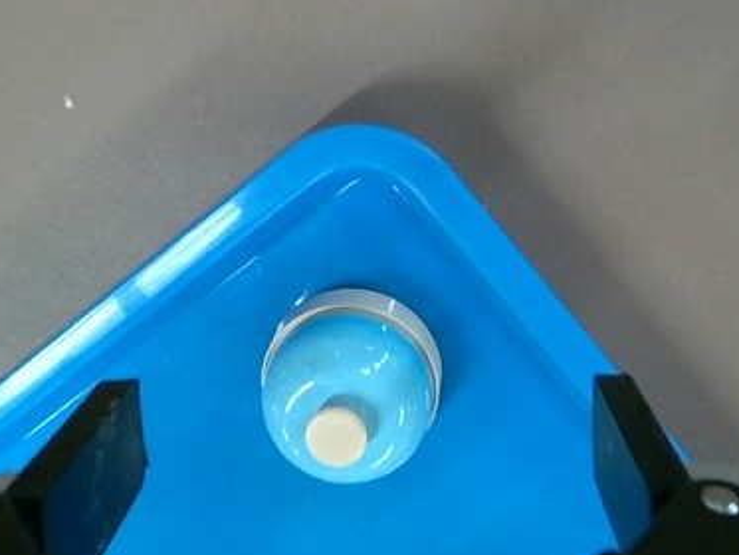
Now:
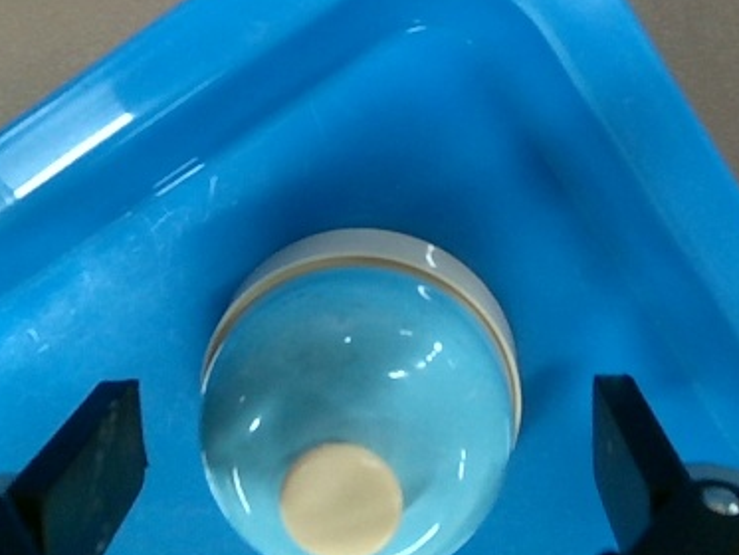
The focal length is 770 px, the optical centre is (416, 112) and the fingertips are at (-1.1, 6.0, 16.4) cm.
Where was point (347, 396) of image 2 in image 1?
[337, 383]
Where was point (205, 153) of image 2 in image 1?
[252, 255]
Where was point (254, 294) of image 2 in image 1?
[288, 330]
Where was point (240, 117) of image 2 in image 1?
[270, 236]
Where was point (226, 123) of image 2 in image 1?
[262, 240]
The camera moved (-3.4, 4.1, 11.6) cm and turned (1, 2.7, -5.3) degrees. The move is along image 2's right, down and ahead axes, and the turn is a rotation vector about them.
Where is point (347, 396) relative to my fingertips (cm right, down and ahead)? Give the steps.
Same point in image 1: (337, 383)
Lens distortion: small
With the camera's turn undone = (337, 383) rotated by (-1, -2.7, 5.3) degrees = (274, 390)
Disparity in x = 274 - 347 = -73 px
Pixels from centre = 274 - 416 = -142 px
Depth = (focal length × move right - pixels from centre × move ahead) / disparity = (770 × (-3.4) - (-142) × 11.6) / (-73) = (-2618 - (-1647.2)) / (-73) = -970.8 / (-73) = 13.3 cm
Right of the camera = (x - centre x) × depth / focal length = (347 - 416) × 13.3 / 770 = -1.2 cm
Down from the camera = (y - centre y) × depth / focal length = (396 - 112) × 13.3 / 770 = 4.9 cm
Offset = (right, down, depth) - fingertips = (-1.2, 4.9, 13.3) - (-1.1, 6.0, 16.4) = (-0.1, -1.1, -3.1) cm
Would the fingertips close on that exact spot? maybe
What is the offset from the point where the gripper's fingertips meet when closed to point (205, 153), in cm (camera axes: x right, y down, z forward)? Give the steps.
Same point in image 1: (252, 255)
Lens distortion: small
With the camera's turn undone = (252, 255) rotated by (-1, -2.7, 5.3) degrees = (200, 253)
Disparity in y = 253 - 153 = 100 px
Pixels from centre = 253 - 112 = 141 px
Depth = (focal length × move down - pixels from centre × move ahead) / disparity = (770 × 4.1 - 141 × 11.6) / 100 = (3157 - 1635.6) / 100 = 1521.4 / 100 = 15.2 cm
Right of the camera = (x - centre x) × depth / focal length = (205 - 416) × 15.2 / 770 = -4.2 cm
Down from the camera = (y - centre y) × depth / focal length = (153 - 112) × 15.2 / 770 = 0.8 cm
Offset = (right, down, depth) - fingertips = (-4.2, 0.8, 15.2) - (-1.1, 6.0, 16.4) = (-3.1, -5.2, -1.2) cm
Would the fingertips close on that exact spot? no
